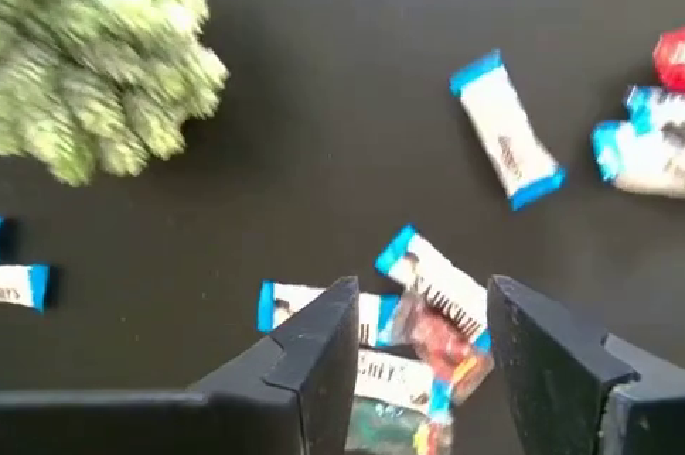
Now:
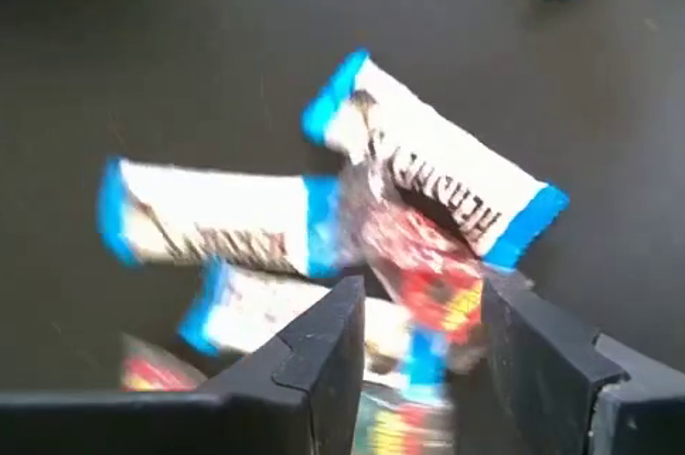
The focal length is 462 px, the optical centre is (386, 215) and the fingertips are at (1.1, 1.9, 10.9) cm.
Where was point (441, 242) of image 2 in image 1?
[452, 335]
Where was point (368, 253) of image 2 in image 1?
[411, 339]
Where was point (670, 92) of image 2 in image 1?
[576, 260]
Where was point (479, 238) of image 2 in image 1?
[469, 336]
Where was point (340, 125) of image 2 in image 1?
[399, 269]
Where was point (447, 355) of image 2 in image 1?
[451, 394]
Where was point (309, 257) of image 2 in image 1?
[377, 338]
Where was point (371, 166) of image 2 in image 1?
[415, 294]
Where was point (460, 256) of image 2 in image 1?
[462, 343]
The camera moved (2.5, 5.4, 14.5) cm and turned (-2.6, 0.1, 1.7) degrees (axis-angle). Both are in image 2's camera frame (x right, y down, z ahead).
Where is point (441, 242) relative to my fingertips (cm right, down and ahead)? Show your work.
Same point in image 1: (452, 335)
Lens distortion: small
With the camera's turn undone = (452, 335) rotated by (2.6, -0.1, -1.7) degrees = (454, 311)
Shift in y = 311 - 242 = 69 px
Pixels from centre = 311 - 215 = 96 px
Depth = (focal length · move down - pixels from centre · move ahead) / shift = (462 · 5.4 - 96 · 14.5) / 69 = (2494.8 - 1392) / 69 = 1102.8 / 69 = 16.0 cm
Right of the camera = (x - centre x) · depth / focal length = (441 - 386) · 16.0 / 462 = 1.9 cm
Down from the camera = (y - centre y) · depth / focal length = (242 - 215) · 16.0 / 462 = 0.9 cm
From the fingertips = (right, down, depth) - fingertips = (1.9, 0.9, 16.0) - (1.1, 1.9, 10.9) = (0.8, -1.0, 5.1) cm
Between the fingers? no
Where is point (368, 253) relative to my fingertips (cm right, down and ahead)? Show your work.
Same point in image 1: (411, 339)
Lens distortion: small
With the camera's turn undone = (411, 339) rotated by (2.6, -0.1, -1.7) degrees = (413, 316)
Shift in y = 316 - 253 = 63 px
Pixels from centre = 316 - 215 = 101 px
Depth = (focal length · move down - pixels from centre · move ahead) / shift = (462 · 5.4 - 101 · 14.5) / 63 = (2494.8 - 1464.5) / 63 = 1030.3 / 63 = 16.4 cm
Right of the camera = (x - centre x) · depth / focal length = (368 - 386) · 16.4 / 462 = -0.6 cm
Down from the camera = (y - centre y) · depth / focal length = (253 - 215) · 16.4 / 462 = 1.3 cm
From the fingertips = (right, down, depth) - fingertips = (-0.6, 1.3, 16.4) - (1.1, 1.9, 10.9) = (-1.7, -0.6, 5.5) cm
Between the fingers? no
